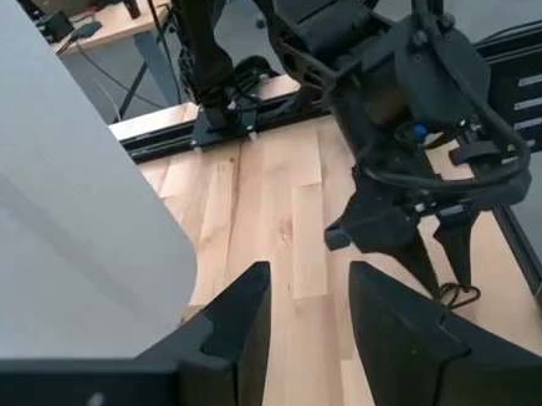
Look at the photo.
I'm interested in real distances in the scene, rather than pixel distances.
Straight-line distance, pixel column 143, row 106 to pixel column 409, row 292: 282.7 centimeters.
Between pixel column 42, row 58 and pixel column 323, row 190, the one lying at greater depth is pixel column 323, row 190.
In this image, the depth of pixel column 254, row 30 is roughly 316.1 centimeters.
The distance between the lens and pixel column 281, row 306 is 48.2 centimeters.
